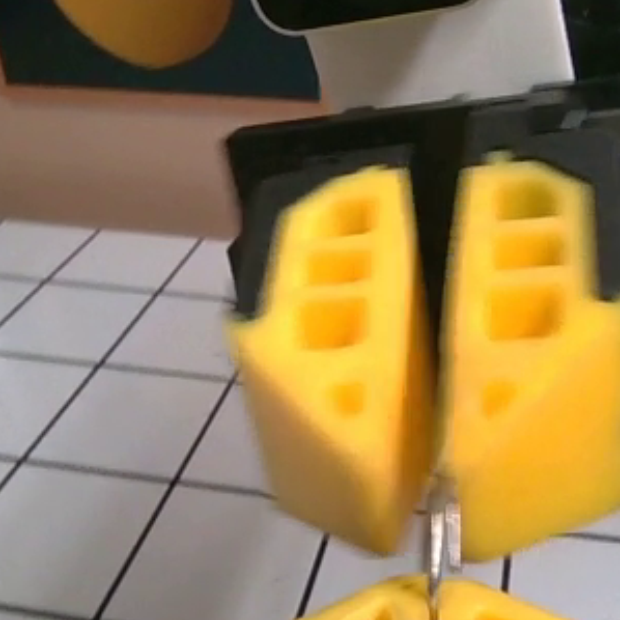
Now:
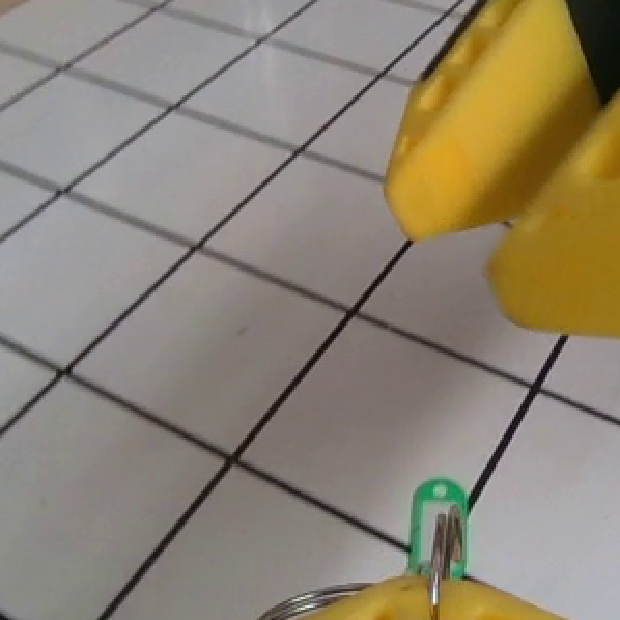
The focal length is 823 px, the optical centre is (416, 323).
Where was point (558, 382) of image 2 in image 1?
out of view
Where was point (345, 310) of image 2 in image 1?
[91, 619]
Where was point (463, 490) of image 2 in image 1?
out of view
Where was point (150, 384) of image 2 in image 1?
out of view
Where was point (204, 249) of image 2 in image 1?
out of view
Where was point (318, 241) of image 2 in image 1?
[55, 552]
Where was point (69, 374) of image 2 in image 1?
out of view
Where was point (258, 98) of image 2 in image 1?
out of view
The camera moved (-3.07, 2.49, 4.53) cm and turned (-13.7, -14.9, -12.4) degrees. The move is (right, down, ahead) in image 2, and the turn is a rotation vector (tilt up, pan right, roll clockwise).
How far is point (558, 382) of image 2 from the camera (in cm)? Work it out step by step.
In image 1: out of view, so can't triangulate
Depth ≈ 38.5 cm
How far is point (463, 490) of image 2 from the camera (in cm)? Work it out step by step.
In image 1: out of view, so can't triangulate
Depth ≈ 34.4 cm
